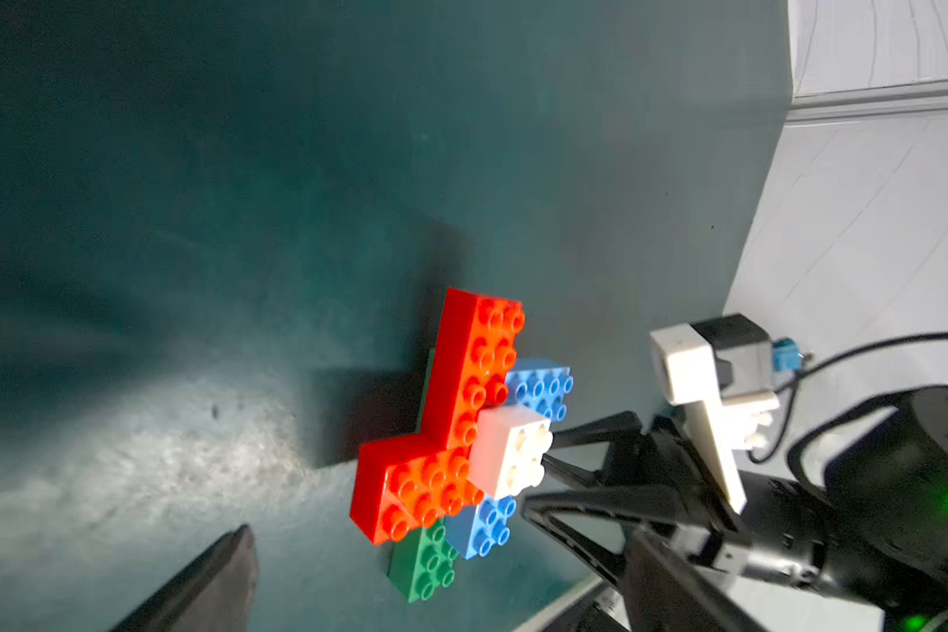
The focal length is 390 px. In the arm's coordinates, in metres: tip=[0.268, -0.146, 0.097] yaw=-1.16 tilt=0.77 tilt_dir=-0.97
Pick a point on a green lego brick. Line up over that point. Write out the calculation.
Green lego brick: at (421, 561)
Spot straight below the gripper: (293, 422)
Offset right in the picture ~ 0.045 m
Offset up in the picture ~ -0.084 m
Picture right, in the arm's axes = (cos(yaw), sin(yaw)) = (cos(-1.16), sin(-1.16)) = (0.399, -0.917)
Picture up, in the arm's axes = (-sin(yaw), cos(yaw)) = (0.917, 0.399)
Move = offset right * picture right + offset up * picture up = 0.045 * (0.399, -0.917) + (-0.084) * (0.917, 0.399) = (-0.059, -0.075) m
New position = tip + move = (0.268, -0.146) + (-0.059, -0.075) = (0.209, -0.221) m
Distance to move = sqrt((-0.059)**2 + (-0.075)**2) = 0.095 m
Lined up to begin with (within 0.02 m)? 0.095 >= 0.02, so no
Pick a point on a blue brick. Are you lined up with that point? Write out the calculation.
Blue brick: at (476, 527)
Spot straight below the gripper: (293, 422)
Offset right in the picture ~ 0.066 m
Offset up in the picture ~ -0.066 m
Picture right, in the arm's axes = (cos(yaw), sin(yaw)) = (cos(-1.16), sin(-1.16)) = (0.399, -0.917)
Picture up, in the arm's axes = (-sin(yaw), cos(yaw)) = (0.917, 0.399)
Move = offset right * picture right + offset up * picture up = 0.066 * (0.399, -0.917) + (-0.066) * (0.917, 0.399) = (-0.034, -0.087) m
New position = tip + move = (0.268, -0.146) + (-0.034, -0.087) = (0.234, -0.233) m
Distance to move = sqrt((-0.034)**2 + (-0.087)**2) = 0.093 m
Lined up (within 0.02 m)? 0.093 >= 0.02, so no
